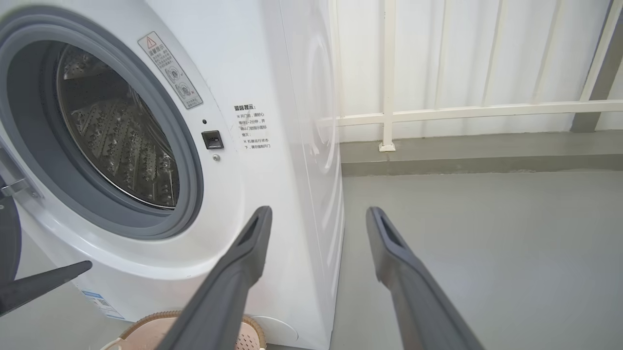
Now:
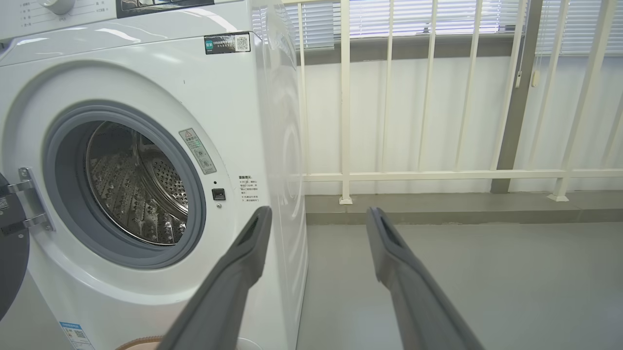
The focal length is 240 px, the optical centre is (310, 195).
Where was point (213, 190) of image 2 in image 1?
[204, 134]
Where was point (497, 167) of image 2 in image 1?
[591, 97]
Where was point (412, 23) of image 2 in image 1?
out of view
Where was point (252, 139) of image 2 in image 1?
[248, 34]
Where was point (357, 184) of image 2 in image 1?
[401, 126]
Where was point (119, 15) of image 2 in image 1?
out of view
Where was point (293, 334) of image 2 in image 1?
[331, 310]
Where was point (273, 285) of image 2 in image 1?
[303, 260]
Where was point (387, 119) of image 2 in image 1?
[444, 36]
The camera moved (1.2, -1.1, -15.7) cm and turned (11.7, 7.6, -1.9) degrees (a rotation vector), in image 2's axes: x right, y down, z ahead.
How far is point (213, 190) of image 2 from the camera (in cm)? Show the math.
Same point in image 1: (204, 134)
Lens distortion: small
Corrected for the turn = (204, 134) rotated by (-11.7, -7.6, 1.9) degrees = (169, 178)
Parallax in x = 169 - 213 = -44 px
Pixels from centre = 169 - 310 = -141 px
Depth = (focal length * move right - pixels from centre * move ahead) / parallax = (240 * 1.2 - (-141) * (-15.7)) / (-44) = (288 - 2213.7) / (-44) = -1925.7 / (-44) = 43.8 cm
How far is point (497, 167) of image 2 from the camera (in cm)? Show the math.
Same point in image 1: (591, 97)
Lens distortion: too large to triangulate
Estimated depth ~ 134.7 cm
